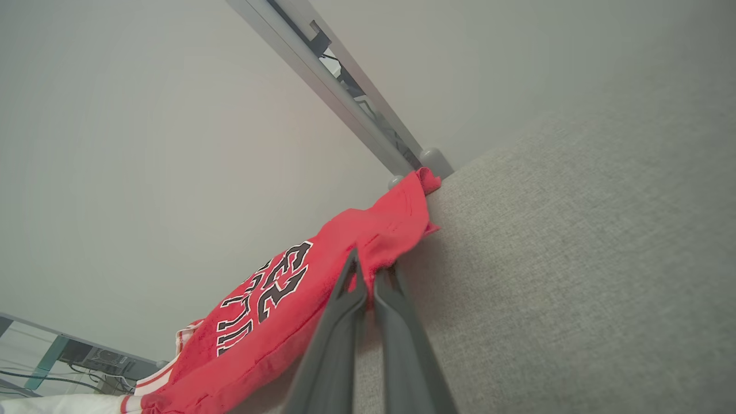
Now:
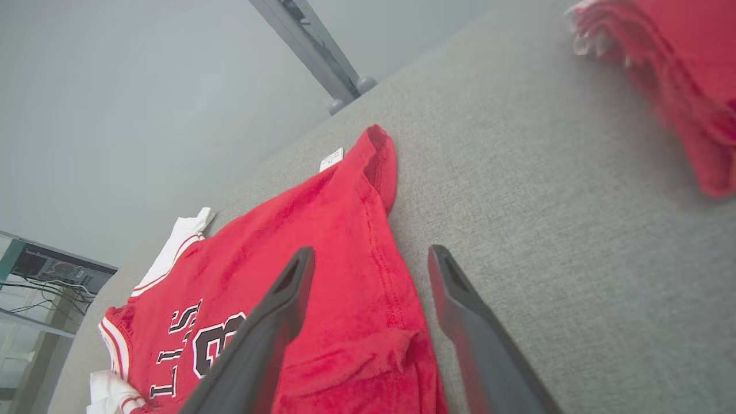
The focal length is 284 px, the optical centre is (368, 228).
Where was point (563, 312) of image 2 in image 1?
out of view
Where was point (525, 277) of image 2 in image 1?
out of view
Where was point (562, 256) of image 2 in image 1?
out of view
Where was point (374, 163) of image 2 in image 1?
moved
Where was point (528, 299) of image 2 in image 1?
out of view
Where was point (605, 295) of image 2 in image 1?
out of view
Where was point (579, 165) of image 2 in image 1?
out of view
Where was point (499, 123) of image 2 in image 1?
out of view
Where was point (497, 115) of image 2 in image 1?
out of view
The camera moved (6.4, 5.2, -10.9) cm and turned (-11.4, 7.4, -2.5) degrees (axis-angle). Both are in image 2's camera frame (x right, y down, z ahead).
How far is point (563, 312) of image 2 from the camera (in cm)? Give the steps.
In image 1: out of view, so can't triangulate
Estimated depth: about 13.0 cm
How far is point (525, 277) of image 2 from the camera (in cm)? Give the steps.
In image 1: out of view, so can't triangulate
Estimated depth: about 14.5 cm
